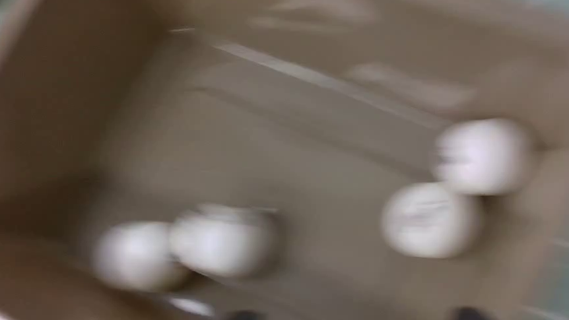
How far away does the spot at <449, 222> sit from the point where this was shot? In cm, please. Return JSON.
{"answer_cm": 30.5}
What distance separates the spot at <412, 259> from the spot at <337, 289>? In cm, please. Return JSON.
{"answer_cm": 4.6}
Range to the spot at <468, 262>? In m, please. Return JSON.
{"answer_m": 0.321}
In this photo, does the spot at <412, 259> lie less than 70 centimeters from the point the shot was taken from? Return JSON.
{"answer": true}
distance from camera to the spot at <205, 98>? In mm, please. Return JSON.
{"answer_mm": 394}
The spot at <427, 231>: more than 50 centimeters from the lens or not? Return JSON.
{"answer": false}
